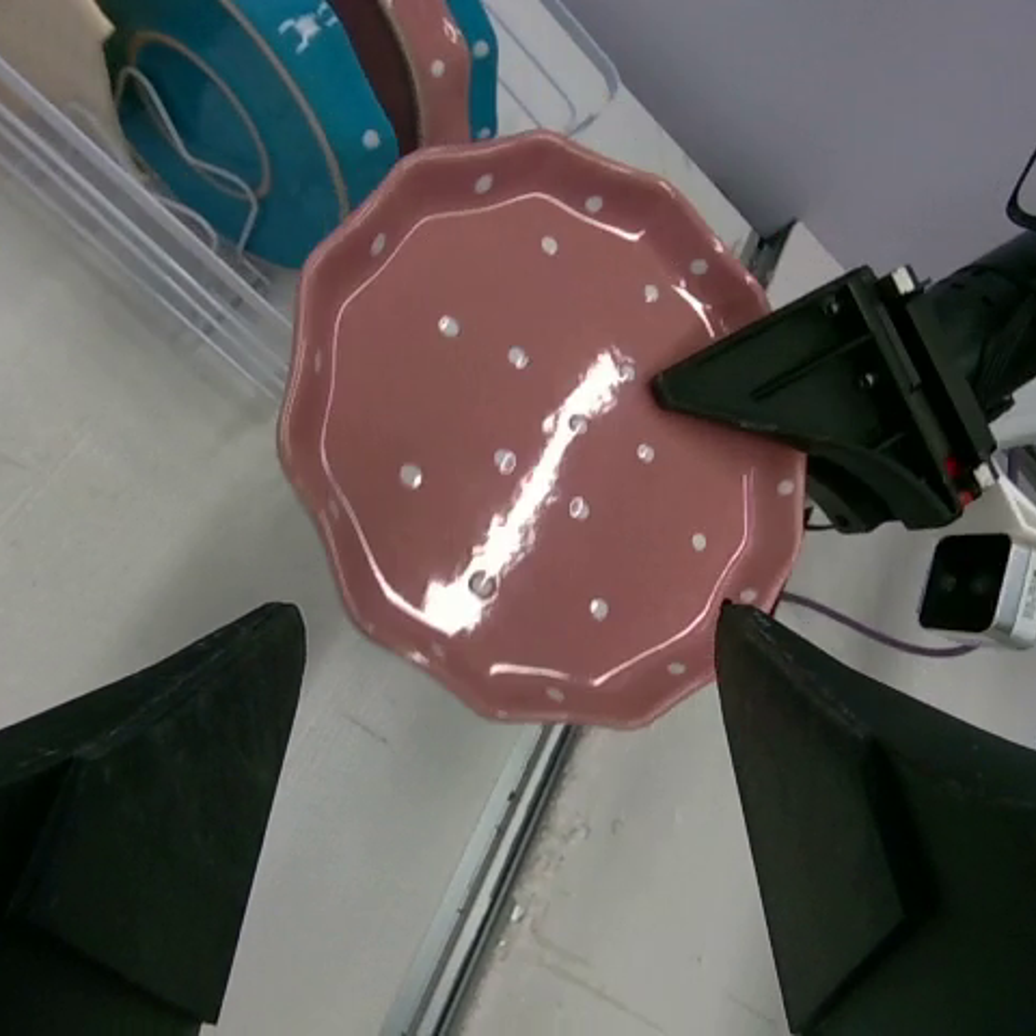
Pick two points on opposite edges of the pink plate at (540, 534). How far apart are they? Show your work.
Real span: about 18.5 cm
Edge pixels: (466, 145), (605, 724)
Span in the image = sqrt((605 - 466)^2 + (724 - 145)^2) = 595 px
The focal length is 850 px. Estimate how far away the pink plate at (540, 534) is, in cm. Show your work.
Distance from the camera = focal length * real span / span in the image = 850 * 18.5 / 595 = 26.4 cm
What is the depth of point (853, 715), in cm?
9.1
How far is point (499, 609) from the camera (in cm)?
26.1
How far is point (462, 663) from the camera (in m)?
0.251
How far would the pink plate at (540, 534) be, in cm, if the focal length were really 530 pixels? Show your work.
Distance from the camera = focal length * real span / span in the image = 530 * 18.5 / 595 = 16.5 cm
